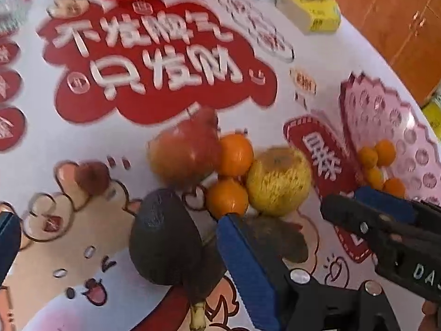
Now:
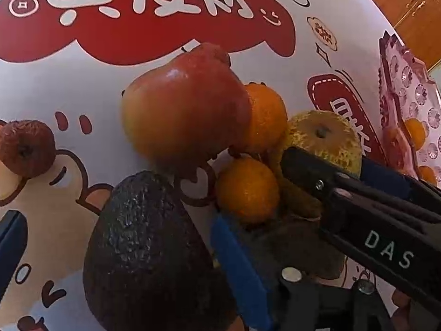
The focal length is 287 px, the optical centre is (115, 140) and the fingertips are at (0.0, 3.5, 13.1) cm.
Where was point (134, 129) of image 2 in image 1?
[156, 166]
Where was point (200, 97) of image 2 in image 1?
[191, 146]
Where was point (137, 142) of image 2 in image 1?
[158, 173]
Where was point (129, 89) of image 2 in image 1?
[152, 142]
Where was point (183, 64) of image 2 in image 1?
[182, 127]
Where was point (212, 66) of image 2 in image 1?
[199, 127]
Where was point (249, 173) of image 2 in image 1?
[227, 188]
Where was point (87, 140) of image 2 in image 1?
[127, 173]
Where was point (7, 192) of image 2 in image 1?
[80, 204]
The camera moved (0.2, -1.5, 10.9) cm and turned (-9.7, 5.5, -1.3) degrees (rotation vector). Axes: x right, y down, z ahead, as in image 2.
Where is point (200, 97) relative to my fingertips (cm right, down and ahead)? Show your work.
Match in image 1: (191, 146)
Lens distortion: small
Corrected for the turn = (191, 146) rotated by (9.7, -5.5, 1.3) degrees = (163, 99)
Disparity in x = 163 - 200 = -37 px
Pixels from centre = 163 - 115 = 48 px
Depth = (focal length * move right - pixels from centre * move ahead) / disparity = (287 * 0.2 - 48 * 10.9) / (-37) = (57.4 - 523.2) / (-37) = -465.8 / (-37) = 12.6 cm
Right of the camera: about 3.9 cm
Down from the camera: about -2.0 cm
Offset = (right, down, depth) - fingertips = (3.9, -2.0, 12.6) - (0.0, 3.5, 13.1) = (3.9, -5.5, -0.5) cm
Is that point where the fingertips would close? no
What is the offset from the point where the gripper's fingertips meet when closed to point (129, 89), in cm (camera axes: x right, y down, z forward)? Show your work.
Match in image 1: (152, 142)
Lens distortion: small
Corrected for the turn = (152, 142) rotated by (9.7, -5.5, 1.3) degrees = (125, 94)
Disparity in y = 94 - 89 = 5 px, too small to triangulate
Estimated depth: about 14.5 cm
Right of the camera = (x - centre x) * depth / focal length = (129 - 115) * 14.5 / 287 = 0.7 cm
Down from the camera = (y - centre y) * depth / focal length = (89 - 140) * 14.5 / 287 = -2.6 cm
Offset = (right, down, depth) - fingertips = (0.7, -2.6, 14.5) - (0.0, 3.5, 13.1) = (0.7, -6.1, 1.4) cm
Is that point where the fingertips would close? no
